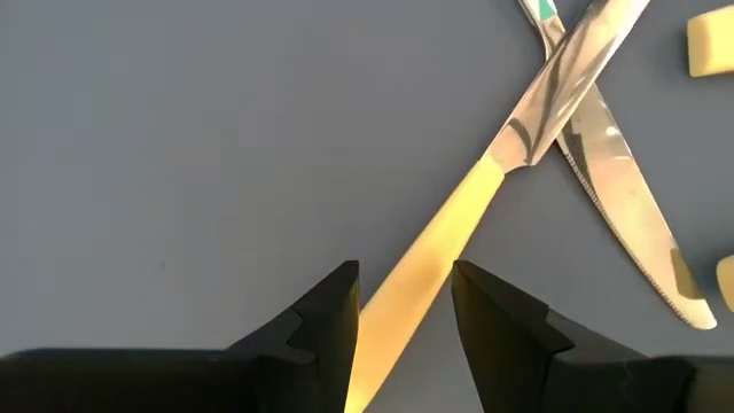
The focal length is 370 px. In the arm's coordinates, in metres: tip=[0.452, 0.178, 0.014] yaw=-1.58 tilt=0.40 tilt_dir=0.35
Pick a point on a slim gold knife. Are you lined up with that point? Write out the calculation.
Slim gold knife: pixel (396, 309)
Spot straight below the gripper: (405, 272)
Gap right in the image: about -0.003 m
Gap up in the image: about -0.011 m
Image right, in the arm's axes = (cos(yaw), sin(yaw)) = (cos(-1.58), sin(-1.58)) = (-0.009, -1.000)
Image up, in the arm's axes = (-sin(yaw), cos(yaw)) = (1.000, -0.009)
Move = gap right * image right + gap up * image up = -0.003 * (-0.009, -1.000) + (-0.011) * (1.000, -0.009) = (-0.011, 0.003) m
New position = tip + move = (0.452, 0.178) + (-0.011, 0.003) = (0.441, 0.181) m
Distance to move = sqrt((-0.011)^2 + 0.003^2) = 0.011 m
Lined up (within 0.02 m)? 0.011 < 0.02, so yes
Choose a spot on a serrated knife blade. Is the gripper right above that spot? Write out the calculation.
Serrated knife blade: pixel (592, 143)
Spot straight below the gripper: (405, 272)
Gap right in the image: about 0.059 m
Gap up in the image: about 0.041 m
Image right, in the arm's axes = (cos(yaw), sin(yaw)) = (cos(-1.58), sin(-1.58)) = (-0.009, -1.000)
Image up, in the arm's axes = (-sin(yaw), cos(yaw)) = (1.000, -0.009)
Move = gap right * image right + gap up * image up = 0.059 * (-0.009, -1.000) + 0.041 * (1.000, -0.009) = (0.040, -0.059) m
New position = tip + move = (0.452, 0.178) + (0.040, -0.059) = (0.492, 0.119) m
Distance to move = sqrt(0.040^2 + (-0.059)^2) = 0.071 m
Lined up (within 0.02 m)? 0.071 >= 0.02, so no
